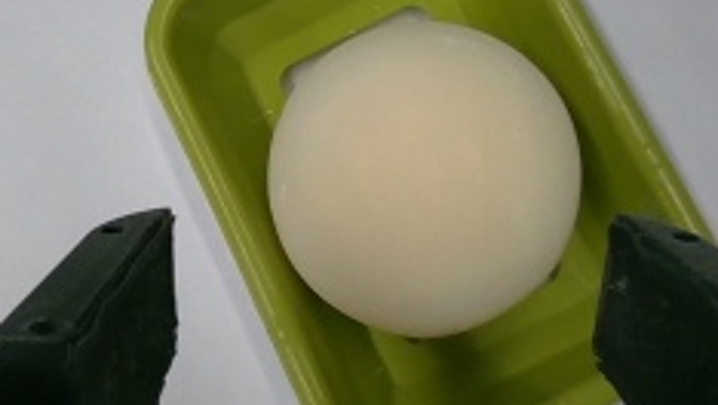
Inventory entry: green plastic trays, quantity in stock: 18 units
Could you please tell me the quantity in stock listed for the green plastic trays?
18 units
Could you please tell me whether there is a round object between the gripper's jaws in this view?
Yes, a round object sits between the jaws.
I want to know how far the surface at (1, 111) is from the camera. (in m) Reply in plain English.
The surface at (1, 111) sits about 0.188 m away.
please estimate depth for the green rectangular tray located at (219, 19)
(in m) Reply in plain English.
Roughly 0.164 m.
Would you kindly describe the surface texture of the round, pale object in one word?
Smooth
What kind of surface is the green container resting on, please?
A plain, pale surface
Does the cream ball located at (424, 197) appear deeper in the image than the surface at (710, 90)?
no
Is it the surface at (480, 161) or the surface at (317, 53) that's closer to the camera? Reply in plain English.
It's the surface at (480, 161).
